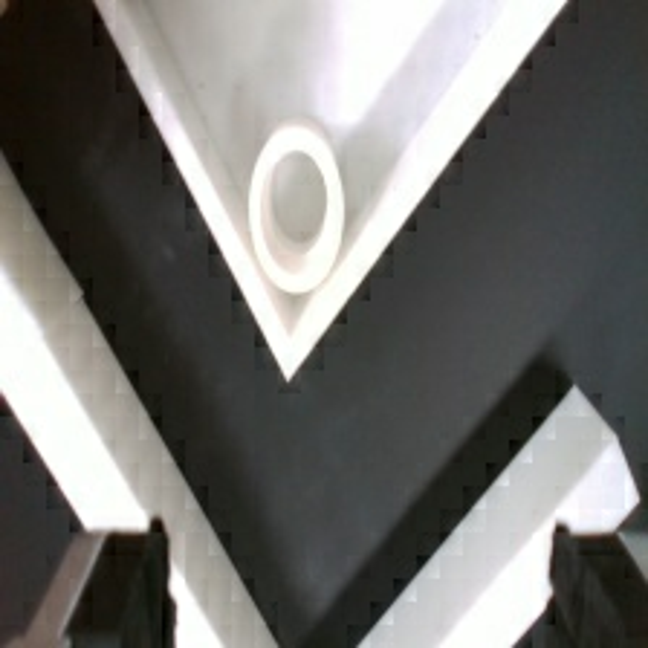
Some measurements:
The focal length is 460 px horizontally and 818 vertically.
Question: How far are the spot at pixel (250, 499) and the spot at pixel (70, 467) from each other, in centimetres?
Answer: 7 cm

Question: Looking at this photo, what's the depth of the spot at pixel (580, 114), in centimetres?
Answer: 18 cm

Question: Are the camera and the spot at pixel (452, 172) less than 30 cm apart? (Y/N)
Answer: Y

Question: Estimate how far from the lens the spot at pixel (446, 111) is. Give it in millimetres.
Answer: 158 mm

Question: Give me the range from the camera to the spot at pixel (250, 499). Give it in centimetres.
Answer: 20 cm

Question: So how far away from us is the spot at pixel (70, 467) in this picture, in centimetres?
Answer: 17 cm

